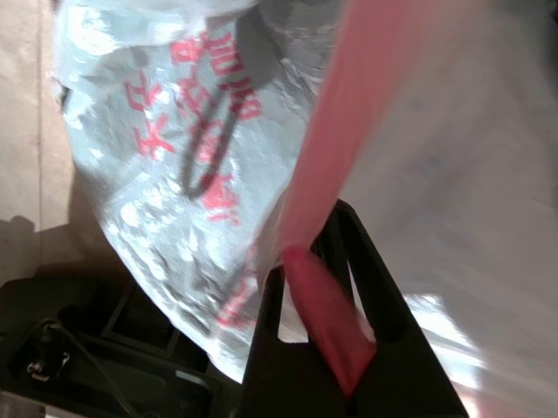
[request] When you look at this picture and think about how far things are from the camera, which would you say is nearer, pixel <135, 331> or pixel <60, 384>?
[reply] pixel <60, 384>
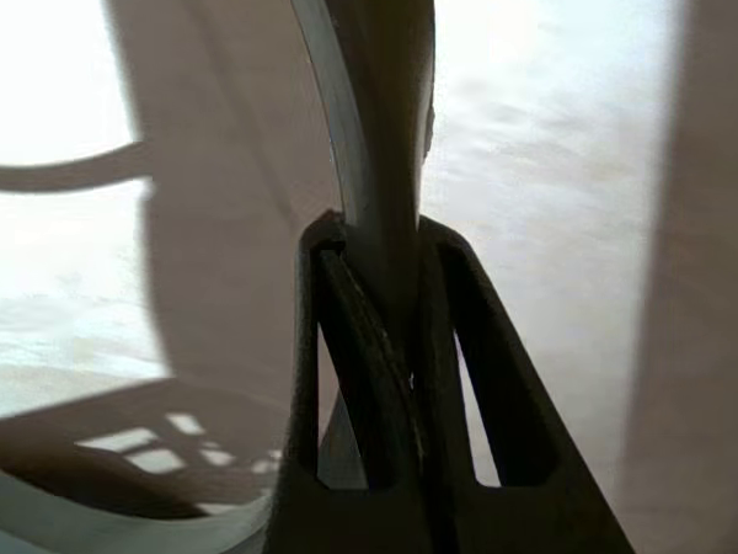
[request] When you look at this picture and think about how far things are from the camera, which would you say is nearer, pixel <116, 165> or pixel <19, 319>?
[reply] pixel <116, 165>
